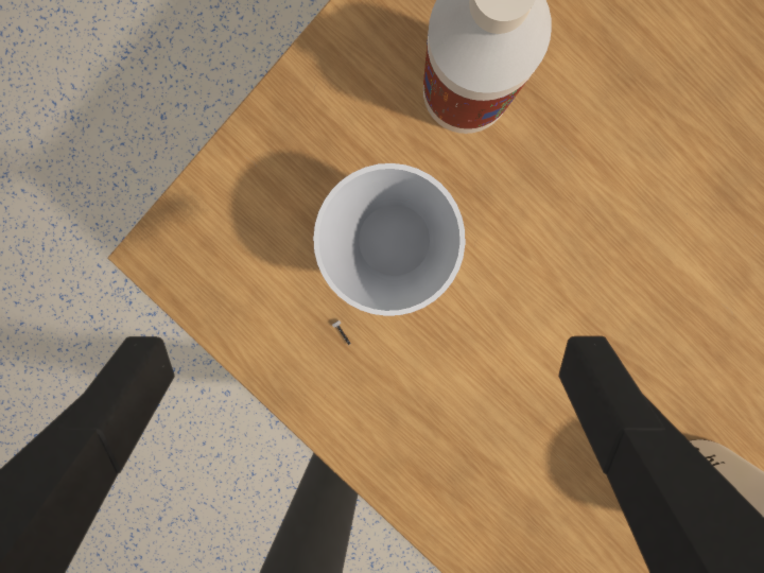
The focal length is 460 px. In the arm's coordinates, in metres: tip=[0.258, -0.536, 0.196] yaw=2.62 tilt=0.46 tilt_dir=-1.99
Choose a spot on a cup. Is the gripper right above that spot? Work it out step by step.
Cup: pixel (389, 239)
Going straight down, the gripper lands at: (393, 280)
Offset right in the image ≈ -0.004 m
Offset up in the image ≈ 0.031 m
Image right, in the arm's axes = (cos(yaw), sin(yaw)) = (cos(2.62), sin(2.62)) = (-0.867, 0.498)
Image up, in the arm's axes = (-sin(yaw), cos(yaw)) = (-0.498, -0.867)
Move = offset right * image right + offset up * image up = -0.004 * (-0.867, 0.498) + 0.031 * (-0.498, -0.867) = (-0.012, -0.029) m
Target = tip + move = (0.258, -0.536) + (-0.012, -0.029) = (0.246, -0.565) m
Length of the move = sqrt((-0.012)^2 + (-0.029)^2) = 0.031 m
Lined up (within 0.02 m)? 0.031 >= 0.02, so no
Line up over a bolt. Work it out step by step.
Bolt: pixel (342, 332)
Going straight down, the gripper lands at: (393, 280)
Offset right in the image ≈ -0.043 m
Offset up in the image ≈ -0.044 m
Image right, in the arm's axes = (cos(yaw), sin(yaw)) = (cos(2.62), sin(2.62)) = (-0.867, 0.498)
Image up, in the arm's axes = (-sin(yaw), cos(yaw)) = (-0.498, -0.867)
Move = offset right * image right + offset up * image up = -0.043 * (-0.867, 0.498) + (-0.044) * (-0.498, -0.867) = (0.059, 0.017) m
Target = tip + move = (0.258, -0.536) + (0.059, 0.017) = (0.317, -0.519) m
Length of the move = sqrt(0.059^2 + 0.017^2) = 0.061 m
Lined up before moving (within 0.02 m)? 0.061 >= 0.02, so no
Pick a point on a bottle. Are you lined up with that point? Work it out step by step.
Bottle: pixel (481, 58)
Going straight down, the gripper lands at: (393, 280)
Offset right in the image ≈ 0.049 m
Offset up in the image ≈ 0.125 m
Image right, in the arm's axes = (cos(yaw), sin(yaw)) = (cos(2.62), sin(2.62)) = (-0.867, 0.498)
Image up, in the arm's axes = (-sin(yaw), cos(yaw)) = (-0.498, -0.867)
Move = offset right * image right + offset up * image up = 0.049 * (-0.867, 0.498) + 0.125 * (-0.498, -0.867) = (-0.105, -0.084) m
Target = tip + move = (0.258, -0.536) + (-0.105, -0.084) = (0.153, -0.620) m
Length of the move = sqrt((-0.105)^2 + (-0.084)^2) = 0.134 m
Lined up (within 0.02 m)? 0.134 >= 0.02, so no
